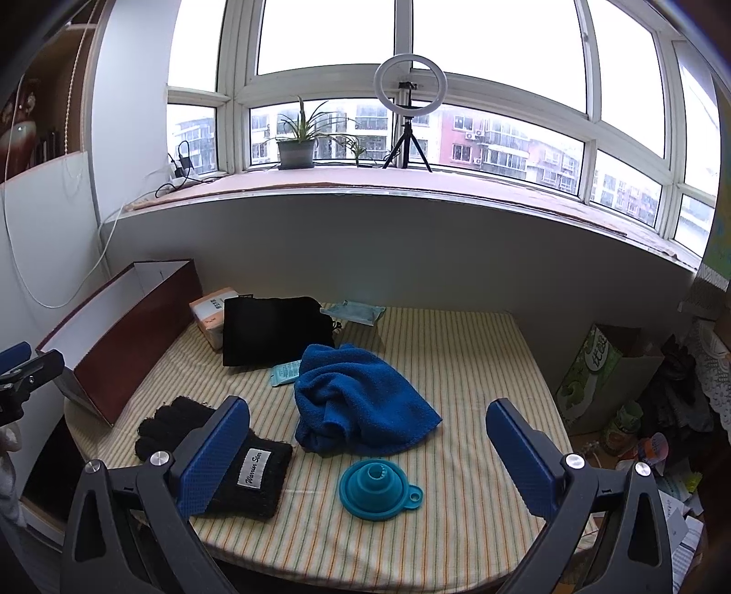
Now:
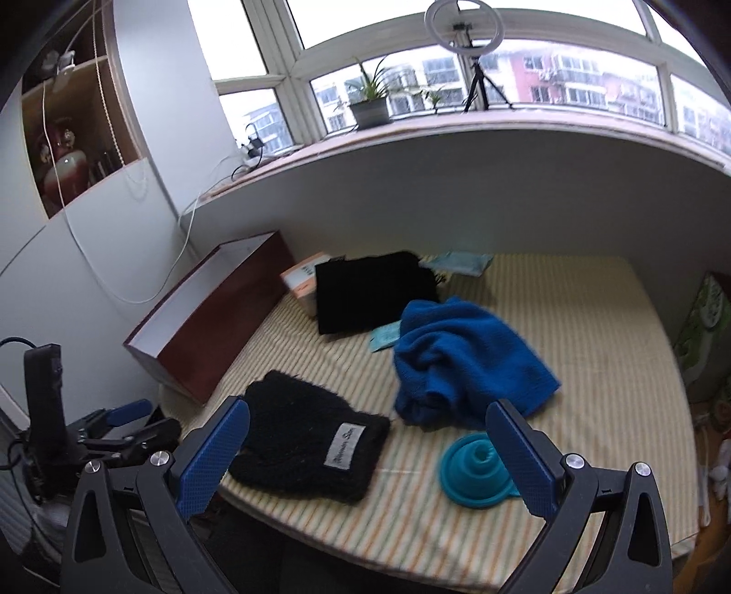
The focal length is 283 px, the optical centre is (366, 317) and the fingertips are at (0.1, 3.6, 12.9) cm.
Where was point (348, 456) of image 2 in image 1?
[258, 477]
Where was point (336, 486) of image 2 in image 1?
[250, 504]
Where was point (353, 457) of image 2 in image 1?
[263, 478]
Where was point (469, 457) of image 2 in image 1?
[365, 477]
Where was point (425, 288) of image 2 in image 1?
[323, 333]
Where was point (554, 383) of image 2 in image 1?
[436, 418]
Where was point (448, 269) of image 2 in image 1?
[344, 317]
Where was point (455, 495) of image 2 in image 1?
[356, 510]
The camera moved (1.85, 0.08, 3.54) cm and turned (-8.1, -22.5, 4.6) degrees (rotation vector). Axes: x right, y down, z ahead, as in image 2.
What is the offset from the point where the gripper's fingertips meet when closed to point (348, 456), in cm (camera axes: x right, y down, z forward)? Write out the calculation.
In image 1: (258, 477)
Lens distortion: too large to triangulate
Depth ~ 20.0 cm
Right of the camera ~ -1.4 cm
Down from the camera ~ 10.8 cm
Offset = (right, down, depth) - fingertips = (-1.4, 10.8, 20.0) - (0.1, 3.6, 12.9) = (-1.5, 7.2, 7.1) cm
Would the fingertips close on that exact spot? no
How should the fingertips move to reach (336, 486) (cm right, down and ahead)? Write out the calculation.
In image 1: (250, 504)
Lens distortion: too large to triangulate
Depth ~ 18.8 cm
Right of the camera ~ -2.3 cm
Down from the camera ~ 12.9 cm
Offset = (right, down, depth) - fingertips = (-2.3, 12.9, 18.8) - (0.1, 3.6, 12.9) = (-2.4, 9.3, 5.9) cm
Would the fingertips close on that exact spot? no
